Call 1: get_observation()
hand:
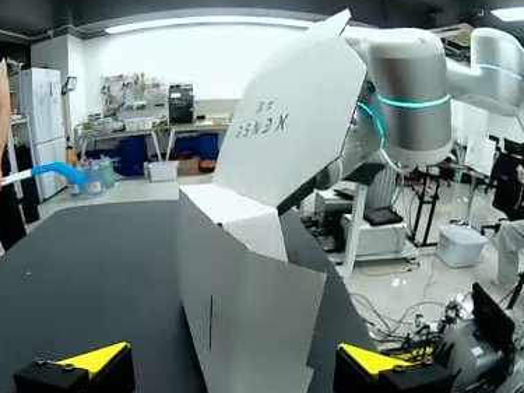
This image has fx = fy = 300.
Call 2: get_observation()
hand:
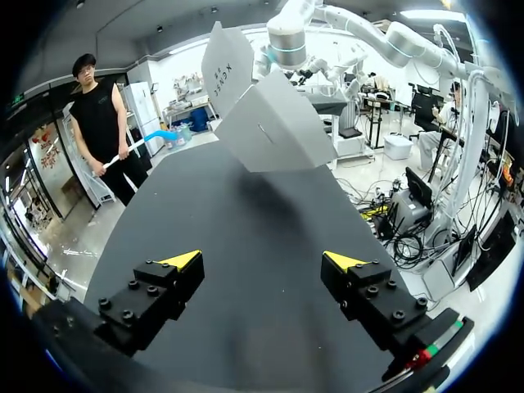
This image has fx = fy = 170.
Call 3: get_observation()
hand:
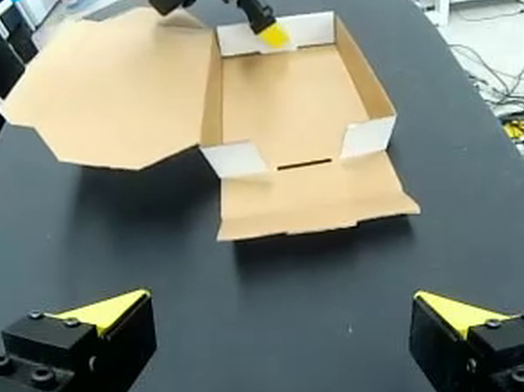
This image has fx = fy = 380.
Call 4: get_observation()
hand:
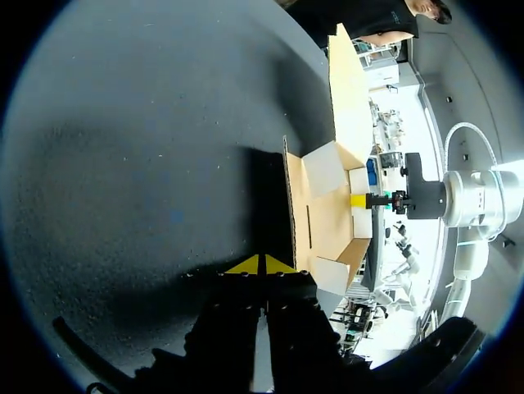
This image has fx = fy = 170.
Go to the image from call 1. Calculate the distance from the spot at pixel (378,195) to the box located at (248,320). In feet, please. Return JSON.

{"estimate_ft": 7}

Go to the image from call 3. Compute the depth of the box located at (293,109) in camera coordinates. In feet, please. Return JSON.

{"estimate_ft": 1}

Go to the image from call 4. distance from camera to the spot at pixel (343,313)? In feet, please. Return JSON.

{"estimate_ft": 5}

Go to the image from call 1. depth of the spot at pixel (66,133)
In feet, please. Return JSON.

{"estimate_ft": 13}

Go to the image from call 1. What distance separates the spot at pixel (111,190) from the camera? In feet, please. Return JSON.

{"estimate_ft": 12}

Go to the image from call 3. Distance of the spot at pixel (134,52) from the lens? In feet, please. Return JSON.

{"estimate_ft": 1}

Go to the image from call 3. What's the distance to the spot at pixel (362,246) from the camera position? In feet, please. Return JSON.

{"estimate_ft": 1}

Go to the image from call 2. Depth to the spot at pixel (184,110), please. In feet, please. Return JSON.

{"estimate_ft": 12}

